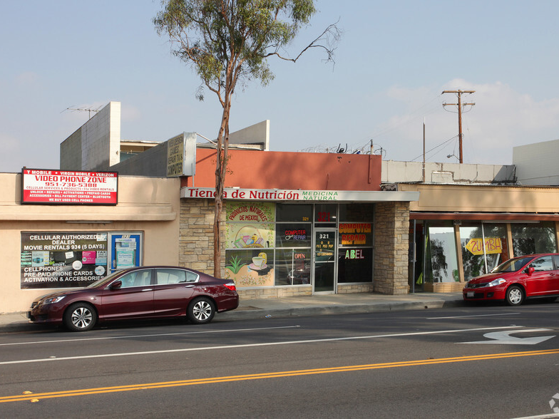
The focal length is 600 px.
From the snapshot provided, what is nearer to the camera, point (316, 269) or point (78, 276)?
point (78, 276)

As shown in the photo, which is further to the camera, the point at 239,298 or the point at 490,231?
the point at 490,231

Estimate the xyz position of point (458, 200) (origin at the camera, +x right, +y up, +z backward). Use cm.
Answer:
(640, 32, -2136)

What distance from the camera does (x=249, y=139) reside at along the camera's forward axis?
25.2 metres

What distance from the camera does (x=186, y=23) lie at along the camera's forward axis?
16.7 m

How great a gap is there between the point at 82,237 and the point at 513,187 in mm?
15409

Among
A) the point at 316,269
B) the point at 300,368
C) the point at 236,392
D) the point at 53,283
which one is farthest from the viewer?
the point at 316,269

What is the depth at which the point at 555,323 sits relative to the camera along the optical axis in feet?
42.5

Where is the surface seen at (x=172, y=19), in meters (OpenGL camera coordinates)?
(-2.98, 5.28, -16.52)

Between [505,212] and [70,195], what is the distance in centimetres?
1540

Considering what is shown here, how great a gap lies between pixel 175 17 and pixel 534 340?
39.9 feet

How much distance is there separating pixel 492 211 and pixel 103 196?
45.7 feet

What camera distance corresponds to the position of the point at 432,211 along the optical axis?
21.0 meters

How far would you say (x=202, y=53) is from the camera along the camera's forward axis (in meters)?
16.8

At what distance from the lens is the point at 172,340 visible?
1113 centimetres

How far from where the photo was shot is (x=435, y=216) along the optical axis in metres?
20.7

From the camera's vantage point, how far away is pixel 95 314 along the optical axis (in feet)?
43.1

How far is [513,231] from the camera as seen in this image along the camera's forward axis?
22.7 m

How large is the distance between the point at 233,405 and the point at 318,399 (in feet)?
3.30

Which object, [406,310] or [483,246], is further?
[483,246]

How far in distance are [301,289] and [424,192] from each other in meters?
5.55

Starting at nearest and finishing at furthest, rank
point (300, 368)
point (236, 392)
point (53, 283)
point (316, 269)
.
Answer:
point (236, 392) < point (300, 368) < point (53, 283) < point (316, 269)

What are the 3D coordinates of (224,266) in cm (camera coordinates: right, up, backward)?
(-168, -177, -1833)
